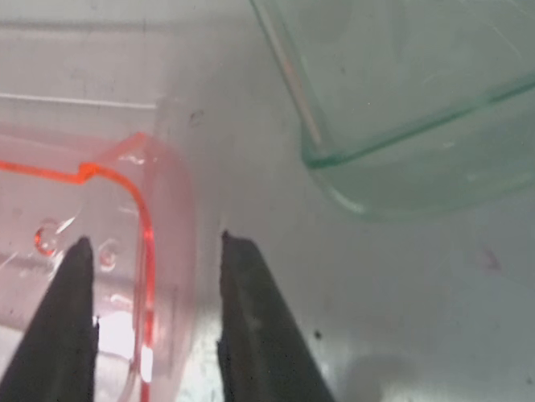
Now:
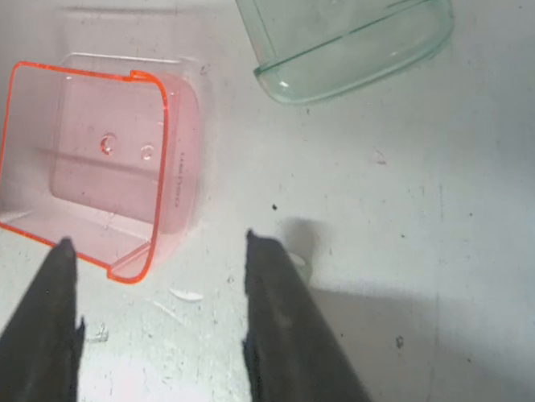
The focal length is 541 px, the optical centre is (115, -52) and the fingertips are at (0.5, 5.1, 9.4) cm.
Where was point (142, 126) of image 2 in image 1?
[99, 215]
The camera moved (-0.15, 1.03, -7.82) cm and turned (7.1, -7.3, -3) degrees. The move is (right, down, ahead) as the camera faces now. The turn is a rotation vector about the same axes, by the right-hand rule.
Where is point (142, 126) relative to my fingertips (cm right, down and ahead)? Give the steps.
Match in image 1: (99, 215)
Lens distortion: small
With the camera's turn undone = (99, 215) rotated by (-7.1, 7.3, 3) degrees = (153, 306)
Parallax in y = 306 - 126 = 180 px
Pixels from centre = 306 - (-52) = 358 px
Depth = (focal length × move down - pixels from centre × move ahead) / parallax = (541 × 1.03 - 358 × (-7.82)) / 180 = (557.23 - (-2799.56)) / 180 = 3356.79 / 180 = 18.6 cm
Right of the camera ≈ 0.9 cm
Down from the camera ≈ 5.7 cm
From the fingertips = (right, down, depth) - fingertips = (0.9, 5.7, 18.6) - (0.5, 5.1, 9.4) = (0.4, 0.6, 9.2) cm
Would the fingertips close on that exact spot? no
